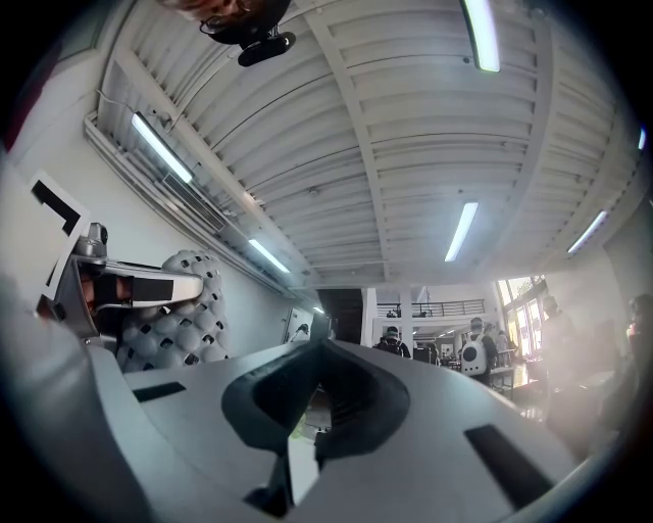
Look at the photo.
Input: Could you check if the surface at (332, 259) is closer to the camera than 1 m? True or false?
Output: false
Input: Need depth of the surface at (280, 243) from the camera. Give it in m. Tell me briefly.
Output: From the lens, the surface at (280, 243) is about 2.64 m away.
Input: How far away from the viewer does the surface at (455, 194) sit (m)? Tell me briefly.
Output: Looking through the camera, the surface at (455, 194) is about 1.41 m away.
